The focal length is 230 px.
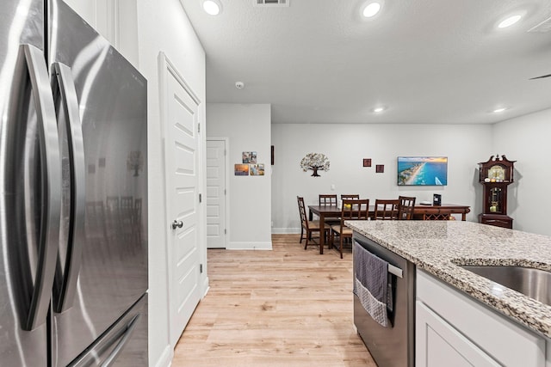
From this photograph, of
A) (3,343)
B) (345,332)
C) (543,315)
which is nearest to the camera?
(3,343)

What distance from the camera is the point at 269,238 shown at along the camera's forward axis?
417 centimetres

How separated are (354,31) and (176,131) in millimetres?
1845

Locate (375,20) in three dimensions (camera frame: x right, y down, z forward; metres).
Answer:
(0.87, -1.42, 1.98)

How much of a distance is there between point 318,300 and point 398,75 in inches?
118

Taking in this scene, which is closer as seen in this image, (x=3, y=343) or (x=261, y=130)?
(x=3, y=343)

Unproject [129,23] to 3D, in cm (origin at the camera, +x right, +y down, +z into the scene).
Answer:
(-78, -86, 122)

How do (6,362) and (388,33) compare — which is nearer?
(6,362)

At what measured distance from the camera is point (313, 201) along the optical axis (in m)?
5.52

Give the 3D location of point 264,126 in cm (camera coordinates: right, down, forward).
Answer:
(-19, -102, 410)

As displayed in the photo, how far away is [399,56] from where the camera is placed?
8.41 feet

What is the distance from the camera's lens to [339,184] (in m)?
5.55

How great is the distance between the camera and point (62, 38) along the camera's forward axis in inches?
22.1

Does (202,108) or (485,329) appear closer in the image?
(485,329)

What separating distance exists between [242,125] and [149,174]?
295 cm

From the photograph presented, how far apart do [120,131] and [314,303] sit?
2252 millimetres

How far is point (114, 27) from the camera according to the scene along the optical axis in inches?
46.7

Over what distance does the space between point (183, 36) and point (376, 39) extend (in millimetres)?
1815

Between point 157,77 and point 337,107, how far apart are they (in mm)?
3588

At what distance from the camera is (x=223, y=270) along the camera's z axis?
3146mm

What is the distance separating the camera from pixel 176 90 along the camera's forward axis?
5.67 feet

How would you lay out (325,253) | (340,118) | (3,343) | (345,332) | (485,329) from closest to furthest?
(3,343) < (485,329) < (345,332) < (325,253) < (340,118)

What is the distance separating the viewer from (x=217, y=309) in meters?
2.19
